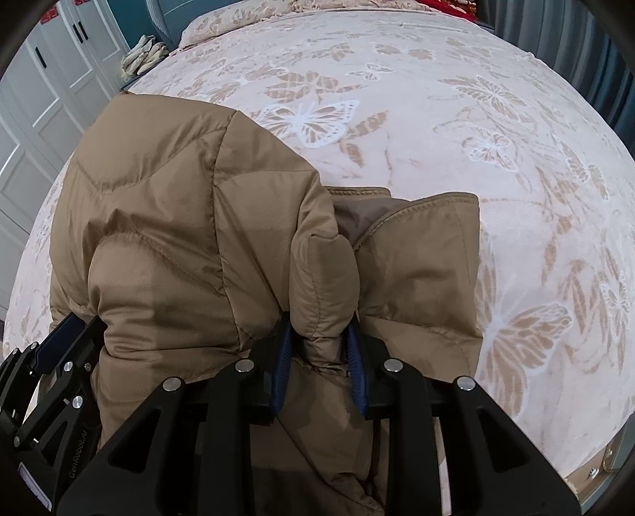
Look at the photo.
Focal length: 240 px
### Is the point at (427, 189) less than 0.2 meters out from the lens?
Yes

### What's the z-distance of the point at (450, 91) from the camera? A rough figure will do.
0.22 meters

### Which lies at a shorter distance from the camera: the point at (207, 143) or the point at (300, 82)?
The point at (207, 143)

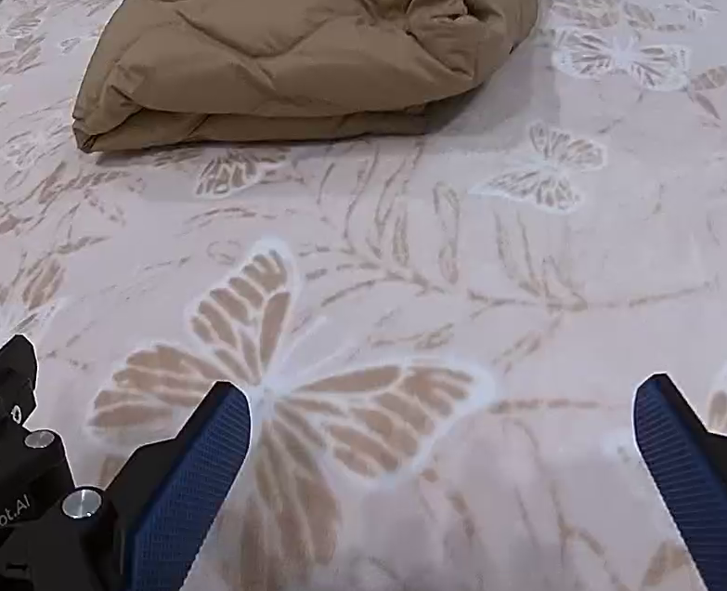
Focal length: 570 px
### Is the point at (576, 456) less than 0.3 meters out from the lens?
Yes

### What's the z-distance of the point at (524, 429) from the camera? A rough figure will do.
0.19 meters

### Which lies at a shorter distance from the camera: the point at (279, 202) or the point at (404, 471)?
The point at (404, 471)

